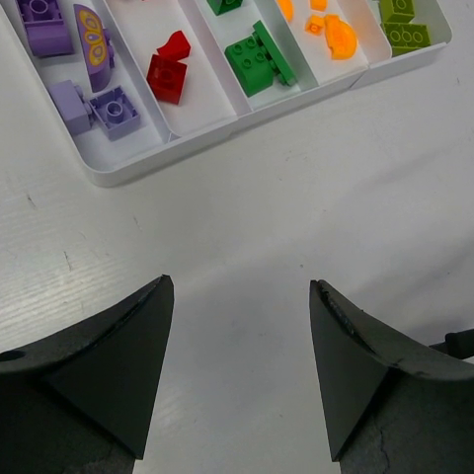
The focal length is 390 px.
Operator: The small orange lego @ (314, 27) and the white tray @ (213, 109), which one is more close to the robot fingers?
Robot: The white tray is closer.
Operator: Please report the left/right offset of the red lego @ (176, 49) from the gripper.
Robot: 2.8 inches left, roughly.
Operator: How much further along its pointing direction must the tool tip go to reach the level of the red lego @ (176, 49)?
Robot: Around 11.1 inches forward.
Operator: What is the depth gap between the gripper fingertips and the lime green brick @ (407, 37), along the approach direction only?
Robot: About 15.4 inches.
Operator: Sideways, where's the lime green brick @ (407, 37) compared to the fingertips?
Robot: For the lime green brick @ (407, 37): 7.0 inches right.
